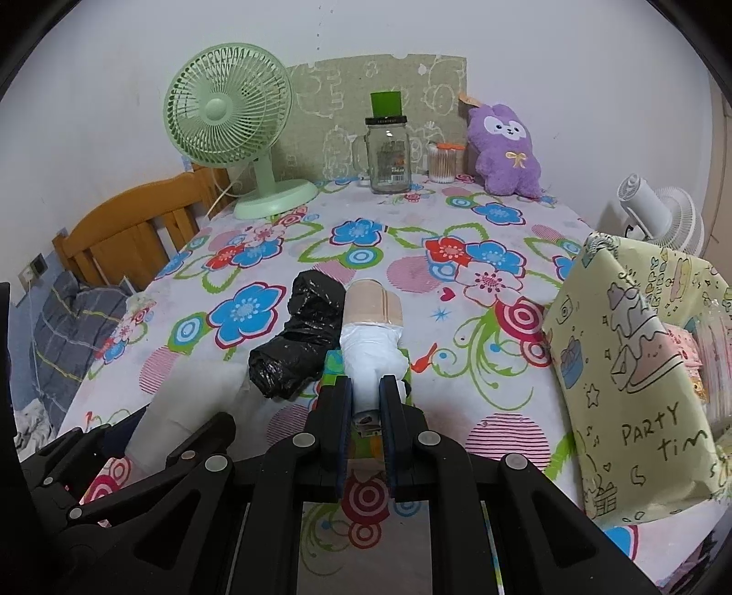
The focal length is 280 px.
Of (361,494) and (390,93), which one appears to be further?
(390,93)

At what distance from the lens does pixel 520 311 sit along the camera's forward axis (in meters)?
0.221

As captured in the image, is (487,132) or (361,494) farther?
(487,132)

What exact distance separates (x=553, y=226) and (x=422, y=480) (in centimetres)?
42.2

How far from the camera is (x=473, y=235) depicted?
12.84 inches

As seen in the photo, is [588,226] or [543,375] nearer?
[543,375]

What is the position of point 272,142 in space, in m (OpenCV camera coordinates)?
(-0.142, -0.267, 0.365)

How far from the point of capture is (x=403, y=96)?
449 millimetres

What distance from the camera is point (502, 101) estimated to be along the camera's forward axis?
1.394 ft

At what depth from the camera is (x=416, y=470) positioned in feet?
0.229

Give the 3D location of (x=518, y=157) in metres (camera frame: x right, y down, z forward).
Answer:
(0.281, -0.283, 0.397)

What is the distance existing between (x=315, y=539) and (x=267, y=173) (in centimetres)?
54.1

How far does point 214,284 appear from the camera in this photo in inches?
12.12

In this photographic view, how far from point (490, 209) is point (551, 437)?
35.7 cm

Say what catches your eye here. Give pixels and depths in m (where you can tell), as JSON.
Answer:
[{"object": "glass jar", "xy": [389, 154]}, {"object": "green fan", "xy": [229, 124], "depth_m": 0.306}, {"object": "black plastic bag roll", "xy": [302, 339], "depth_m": 0.190}, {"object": "purple plush toy", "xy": [506, 149], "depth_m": 0.399}]

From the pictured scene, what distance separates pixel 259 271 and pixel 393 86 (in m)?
0.469

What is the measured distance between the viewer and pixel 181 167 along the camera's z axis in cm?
53.1

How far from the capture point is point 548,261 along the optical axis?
27.3cm
